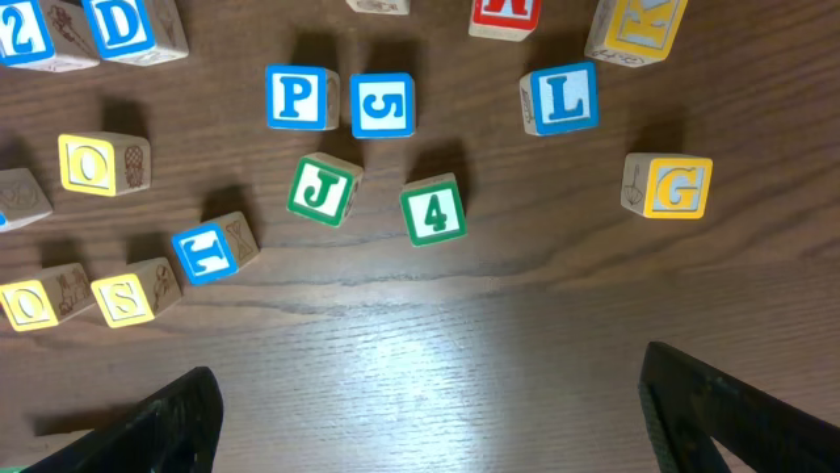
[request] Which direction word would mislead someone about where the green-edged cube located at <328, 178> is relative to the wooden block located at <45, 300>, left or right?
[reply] left
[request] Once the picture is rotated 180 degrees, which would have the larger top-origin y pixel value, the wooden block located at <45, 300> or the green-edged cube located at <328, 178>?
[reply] the green-edged cube
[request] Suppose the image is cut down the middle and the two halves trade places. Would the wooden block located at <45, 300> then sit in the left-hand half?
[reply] no
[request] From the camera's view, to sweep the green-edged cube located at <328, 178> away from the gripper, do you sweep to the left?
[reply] yes
